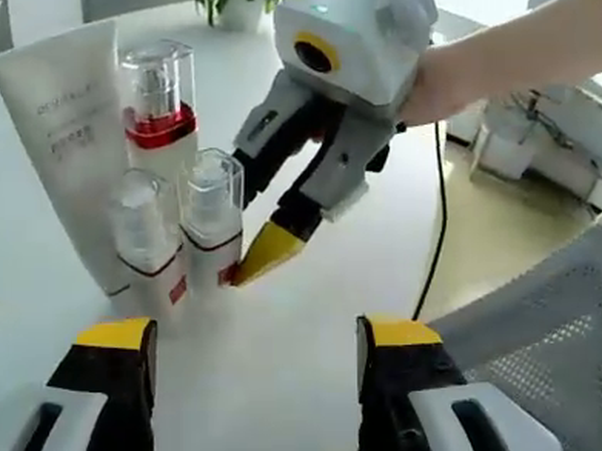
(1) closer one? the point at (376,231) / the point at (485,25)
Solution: The point at (376,231)
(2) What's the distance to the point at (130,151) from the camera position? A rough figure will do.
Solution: Approximately 15 cm
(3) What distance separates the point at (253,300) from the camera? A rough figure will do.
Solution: Approximately 24 cm
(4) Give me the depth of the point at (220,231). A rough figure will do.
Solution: Approximately 16 cm
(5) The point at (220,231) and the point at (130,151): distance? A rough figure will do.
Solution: Approximately 6 cm
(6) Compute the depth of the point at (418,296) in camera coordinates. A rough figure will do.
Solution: Approximately 26 cm
